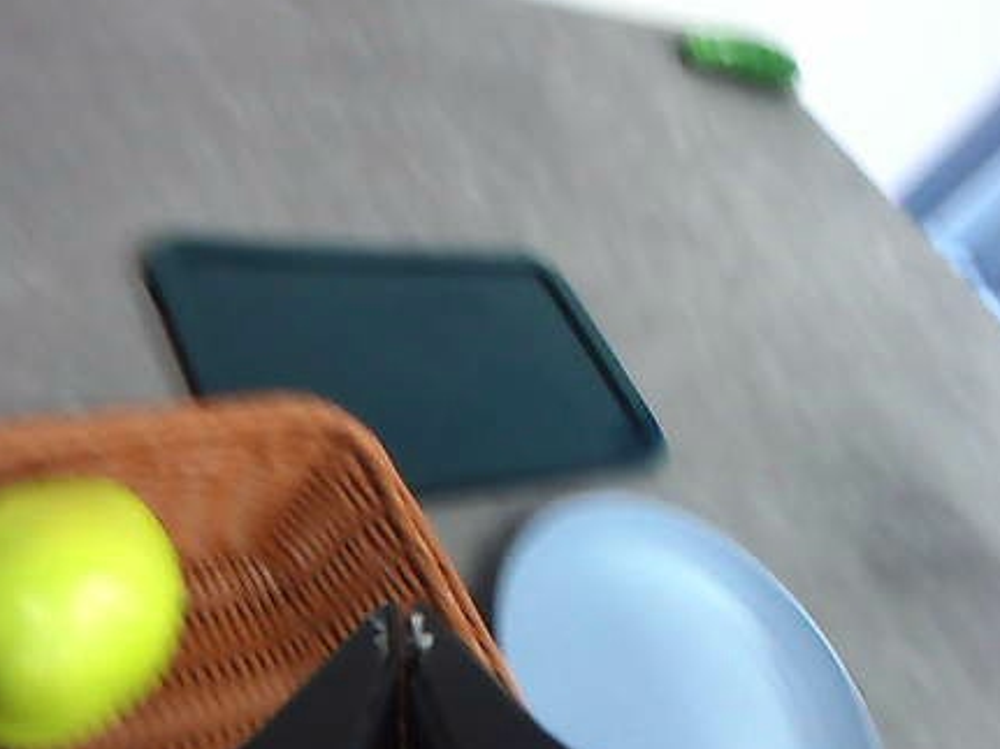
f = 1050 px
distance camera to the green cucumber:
104 centimetres
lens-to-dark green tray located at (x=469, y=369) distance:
56 centimetres
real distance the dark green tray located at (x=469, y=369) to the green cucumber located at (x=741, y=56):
66 centimetres
